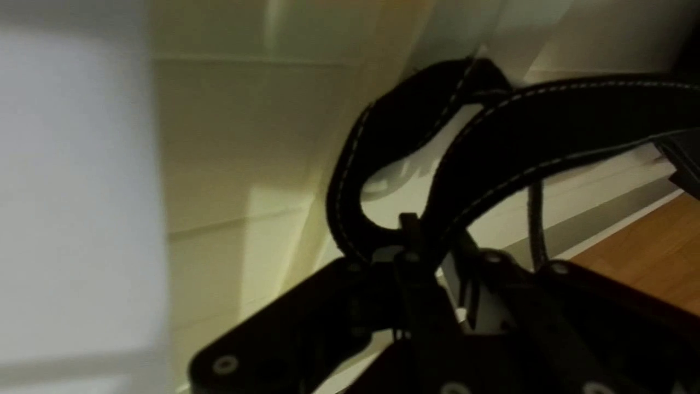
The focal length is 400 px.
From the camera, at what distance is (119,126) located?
131 mm

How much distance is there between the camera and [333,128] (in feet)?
0.61

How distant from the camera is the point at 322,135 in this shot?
18.5cm

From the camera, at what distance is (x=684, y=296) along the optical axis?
1.11m

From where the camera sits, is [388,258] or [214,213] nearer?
[388,258]

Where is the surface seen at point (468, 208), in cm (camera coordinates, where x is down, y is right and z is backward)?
(0.4, 4.3, -14.9)

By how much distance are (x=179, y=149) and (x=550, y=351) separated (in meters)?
0.13

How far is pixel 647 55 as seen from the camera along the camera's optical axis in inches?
12.87

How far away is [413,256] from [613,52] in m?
0.26

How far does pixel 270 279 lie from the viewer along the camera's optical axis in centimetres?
25.6

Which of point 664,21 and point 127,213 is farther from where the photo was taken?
point 664,21

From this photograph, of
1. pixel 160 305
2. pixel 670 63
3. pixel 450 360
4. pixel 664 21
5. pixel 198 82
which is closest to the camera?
pixel 450 360

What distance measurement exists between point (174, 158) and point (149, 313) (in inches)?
4.15

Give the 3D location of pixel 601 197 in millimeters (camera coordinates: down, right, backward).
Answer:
(-2, 434, -700)

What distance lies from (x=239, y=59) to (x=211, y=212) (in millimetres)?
77

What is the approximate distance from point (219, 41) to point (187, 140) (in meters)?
0.04

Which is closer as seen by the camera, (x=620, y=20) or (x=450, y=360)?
(x=450, y=360)

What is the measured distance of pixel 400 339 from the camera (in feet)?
0.33

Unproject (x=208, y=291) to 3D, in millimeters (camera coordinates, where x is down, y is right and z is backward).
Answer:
(53, -83, -229)

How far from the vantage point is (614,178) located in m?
0.65

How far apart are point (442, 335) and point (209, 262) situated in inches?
6.19

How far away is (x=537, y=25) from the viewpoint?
0.18 m

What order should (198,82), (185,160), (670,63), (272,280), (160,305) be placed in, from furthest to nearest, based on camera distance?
(670,63) → (272,280) → (160,305) → (185,160) → (198,82)
